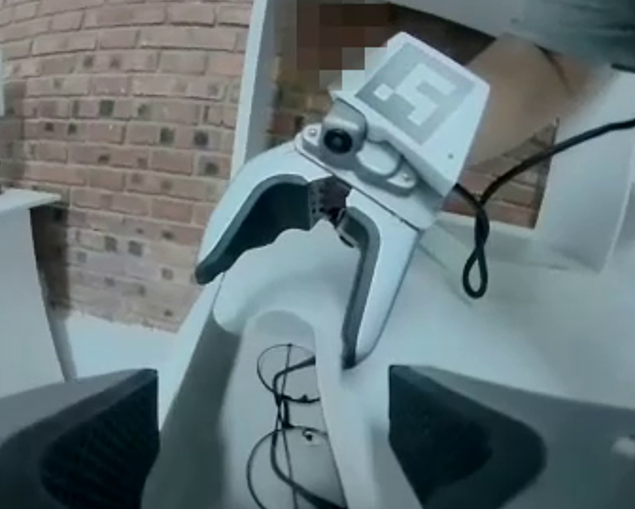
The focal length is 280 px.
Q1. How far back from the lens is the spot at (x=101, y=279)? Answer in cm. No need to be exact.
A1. 69 cm from the camera.

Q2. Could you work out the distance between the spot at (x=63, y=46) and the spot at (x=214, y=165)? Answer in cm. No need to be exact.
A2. Around 55 cm.

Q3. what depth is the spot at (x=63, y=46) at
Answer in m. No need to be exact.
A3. Looks like 0.45 m.

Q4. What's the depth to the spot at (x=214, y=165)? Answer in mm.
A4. Roughly 621 mm from the viewpoint.

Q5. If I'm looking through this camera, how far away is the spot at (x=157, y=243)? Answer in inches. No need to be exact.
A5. Estimated at 26 in.

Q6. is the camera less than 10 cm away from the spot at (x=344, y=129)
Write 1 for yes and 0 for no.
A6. 0

